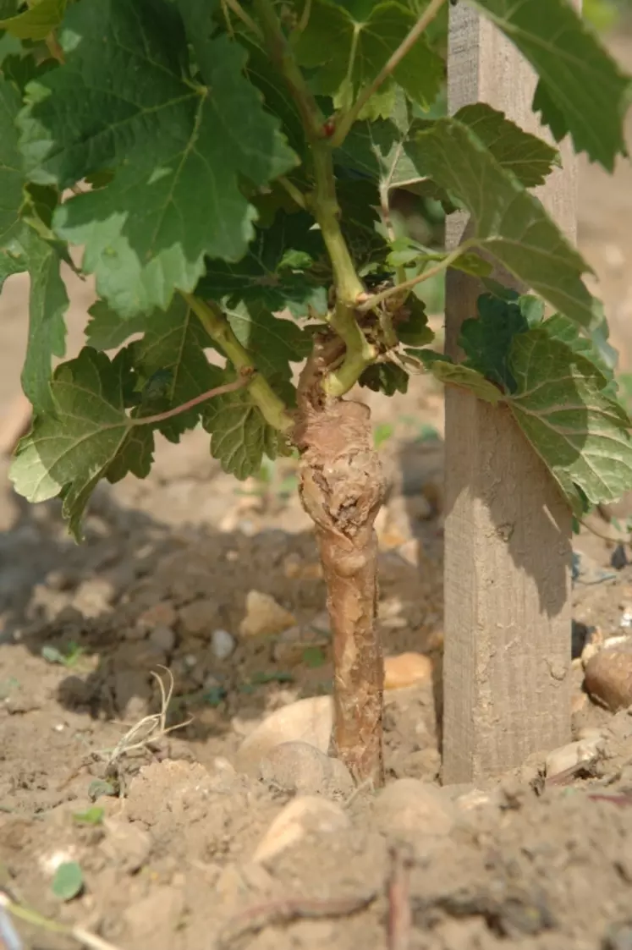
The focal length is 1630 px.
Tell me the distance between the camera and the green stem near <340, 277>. 62.1 cm.
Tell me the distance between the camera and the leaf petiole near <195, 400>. 65.3 cm.
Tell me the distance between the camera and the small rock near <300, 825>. 55.9 cm.
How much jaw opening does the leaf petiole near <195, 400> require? 0.3 cm.
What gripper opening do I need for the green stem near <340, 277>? 0.9 cm.
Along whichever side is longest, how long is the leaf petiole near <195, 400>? 5.3 cm.
